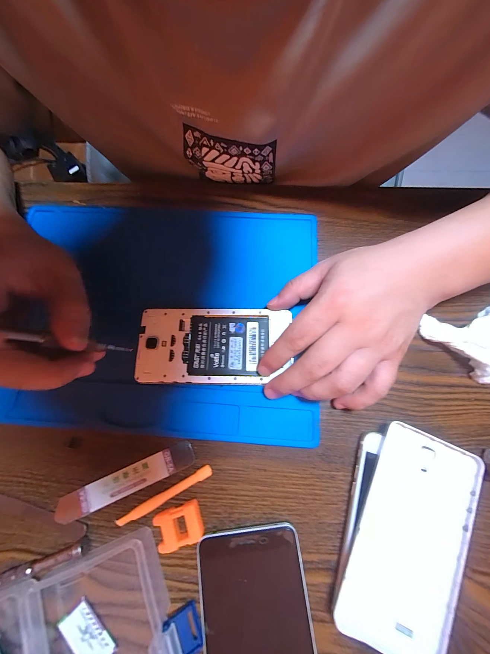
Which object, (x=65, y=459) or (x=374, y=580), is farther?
(x=65, y=459)

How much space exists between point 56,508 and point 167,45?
372 millimetres

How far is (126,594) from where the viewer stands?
180mm

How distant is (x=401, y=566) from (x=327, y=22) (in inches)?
14.53

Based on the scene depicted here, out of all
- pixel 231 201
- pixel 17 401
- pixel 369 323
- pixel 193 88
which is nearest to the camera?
pixel 369 323

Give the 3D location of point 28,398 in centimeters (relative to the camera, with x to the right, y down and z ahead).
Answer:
(-19.8, 6.5, 21.5)

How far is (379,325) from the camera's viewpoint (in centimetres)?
16.9

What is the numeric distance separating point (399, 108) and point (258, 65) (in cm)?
10.6

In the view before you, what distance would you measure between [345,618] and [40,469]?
10.53 inches

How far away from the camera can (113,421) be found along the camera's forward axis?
209 millimetres

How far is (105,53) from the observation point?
0.598 ft

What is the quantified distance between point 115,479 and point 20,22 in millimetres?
361

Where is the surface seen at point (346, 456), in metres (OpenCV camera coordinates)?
(0.085, 0.109, 0.197)

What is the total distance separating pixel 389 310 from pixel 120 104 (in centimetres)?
29.2

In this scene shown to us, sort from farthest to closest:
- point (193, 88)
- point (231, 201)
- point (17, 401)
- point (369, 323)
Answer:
point (231, 201) > point (17, 401) > point (193, 88) > point (369, 323)

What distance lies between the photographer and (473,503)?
0.573ft

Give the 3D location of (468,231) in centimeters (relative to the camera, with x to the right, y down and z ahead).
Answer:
(17.7, -7.5, 18.6)

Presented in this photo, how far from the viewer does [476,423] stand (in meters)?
0.199

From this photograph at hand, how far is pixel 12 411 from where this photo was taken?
0.215m

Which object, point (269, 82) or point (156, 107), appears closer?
point (269, 82)

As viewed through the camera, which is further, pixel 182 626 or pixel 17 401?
pixel 17 401

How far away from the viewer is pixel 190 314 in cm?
22.3

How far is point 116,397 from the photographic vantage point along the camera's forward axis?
0.213m
